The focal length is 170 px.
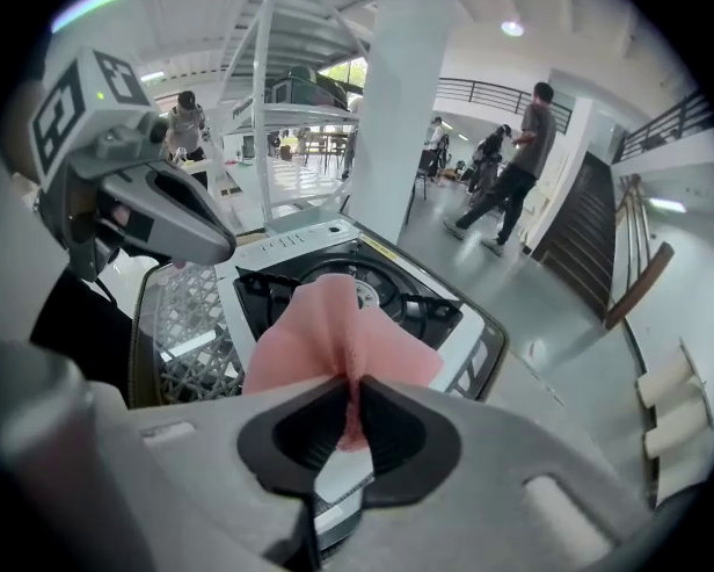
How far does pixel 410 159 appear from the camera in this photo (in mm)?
719

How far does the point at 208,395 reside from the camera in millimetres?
173

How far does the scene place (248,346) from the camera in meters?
0.14

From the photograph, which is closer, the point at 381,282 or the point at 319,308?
the point at 319,308

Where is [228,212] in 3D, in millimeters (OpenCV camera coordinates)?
(-1638, -942, 1857)

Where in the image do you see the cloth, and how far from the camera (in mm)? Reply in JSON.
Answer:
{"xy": [332, 331], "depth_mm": 121}

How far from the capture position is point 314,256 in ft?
0.84

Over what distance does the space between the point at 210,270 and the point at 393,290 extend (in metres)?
0.40

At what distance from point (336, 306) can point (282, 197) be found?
2.833ft

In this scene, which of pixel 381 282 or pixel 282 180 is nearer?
pixel 381 282

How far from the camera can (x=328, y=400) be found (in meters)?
0.08

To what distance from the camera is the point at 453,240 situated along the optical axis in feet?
5.43

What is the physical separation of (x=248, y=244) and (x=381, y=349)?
10.52 inches

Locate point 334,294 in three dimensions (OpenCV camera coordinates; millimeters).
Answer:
(-17, 6, 128)

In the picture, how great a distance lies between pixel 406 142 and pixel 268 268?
2.705ft

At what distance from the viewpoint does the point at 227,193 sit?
2289 mm

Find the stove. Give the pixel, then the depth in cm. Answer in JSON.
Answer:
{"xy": [447, 319], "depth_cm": 19.9}

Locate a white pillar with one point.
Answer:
(400, 94)

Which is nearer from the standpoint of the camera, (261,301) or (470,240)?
(261,301)

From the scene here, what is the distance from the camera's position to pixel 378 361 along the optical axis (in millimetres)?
110
